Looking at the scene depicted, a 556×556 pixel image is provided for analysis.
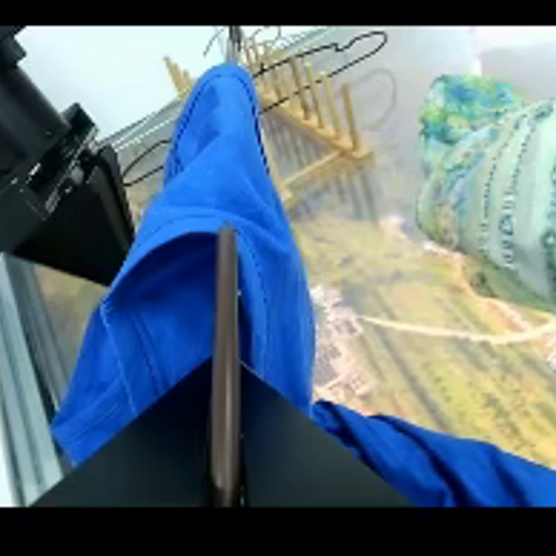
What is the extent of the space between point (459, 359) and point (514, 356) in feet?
0.13

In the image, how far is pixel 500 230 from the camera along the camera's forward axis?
0.56 m

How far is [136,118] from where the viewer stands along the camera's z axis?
105.6cm

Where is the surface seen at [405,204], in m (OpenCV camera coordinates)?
(0.132, -0.076, 0.703)

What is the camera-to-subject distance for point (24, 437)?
600 mm

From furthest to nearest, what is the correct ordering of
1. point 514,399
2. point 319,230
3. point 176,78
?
point 176,78 > point 319,230 > point 514,399

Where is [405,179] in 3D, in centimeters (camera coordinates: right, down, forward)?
(13.8, -10.8, 73.8)

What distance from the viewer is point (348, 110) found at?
2.566 ft

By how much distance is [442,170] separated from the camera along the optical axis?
646 millimetres

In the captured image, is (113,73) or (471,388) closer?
(471,388)

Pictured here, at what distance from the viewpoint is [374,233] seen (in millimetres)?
684

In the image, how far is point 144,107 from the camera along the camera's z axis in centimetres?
105.3

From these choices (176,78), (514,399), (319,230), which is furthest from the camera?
(176,78)

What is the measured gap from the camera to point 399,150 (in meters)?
0.79

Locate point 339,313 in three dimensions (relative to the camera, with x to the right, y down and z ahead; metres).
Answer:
(0.056, 0.033, 0.611)

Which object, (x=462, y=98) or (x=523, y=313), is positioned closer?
(x=523, y=313)

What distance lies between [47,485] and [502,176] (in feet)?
1.53

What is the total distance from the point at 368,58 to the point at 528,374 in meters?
0.62

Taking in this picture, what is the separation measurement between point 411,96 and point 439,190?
28.0 centimetres

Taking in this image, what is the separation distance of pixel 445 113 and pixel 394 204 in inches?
6.48

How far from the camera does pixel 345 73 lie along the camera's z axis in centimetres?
97.5

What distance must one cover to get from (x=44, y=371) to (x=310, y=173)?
0.39 m
